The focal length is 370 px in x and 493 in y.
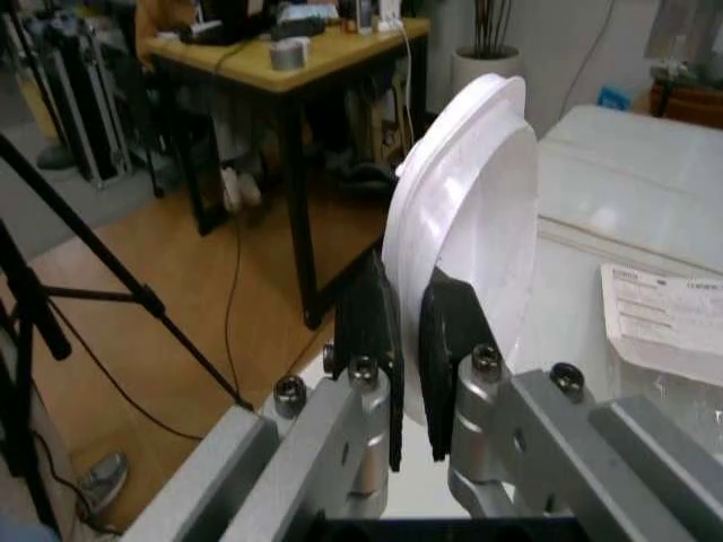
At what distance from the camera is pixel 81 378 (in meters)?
1.366

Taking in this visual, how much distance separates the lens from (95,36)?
2163 millimetres

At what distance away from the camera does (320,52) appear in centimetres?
123.0

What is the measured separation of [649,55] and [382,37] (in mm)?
1043

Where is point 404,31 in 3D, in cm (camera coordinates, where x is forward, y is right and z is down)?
(139.2, 17.2, -68.8)

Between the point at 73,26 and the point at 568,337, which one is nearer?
the point at 568,337

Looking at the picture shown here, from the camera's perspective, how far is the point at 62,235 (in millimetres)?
2018

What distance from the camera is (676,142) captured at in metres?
0.560

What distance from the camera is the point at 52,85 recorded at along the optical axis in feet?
7.369

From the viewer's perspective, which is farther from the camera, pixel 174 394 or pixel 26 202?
pixel 26 202

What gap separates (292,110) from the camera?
3.603ft

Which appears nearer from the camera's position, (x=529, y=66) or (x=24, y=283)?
(x=24, y=283)

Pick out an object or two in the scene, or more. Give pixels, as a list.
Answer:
- white plastic lid [469, 226]

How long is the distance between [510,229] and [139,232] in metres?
2.250

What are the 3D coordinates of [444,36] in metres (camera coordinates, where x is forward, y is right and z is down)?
(2.573, 0.597, -1.242)

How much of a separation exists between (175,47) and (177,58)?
0.055m

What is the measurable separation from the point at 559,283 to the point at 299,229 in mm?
993

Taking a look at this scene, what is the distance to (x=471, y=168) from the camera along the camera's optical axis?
0.123m
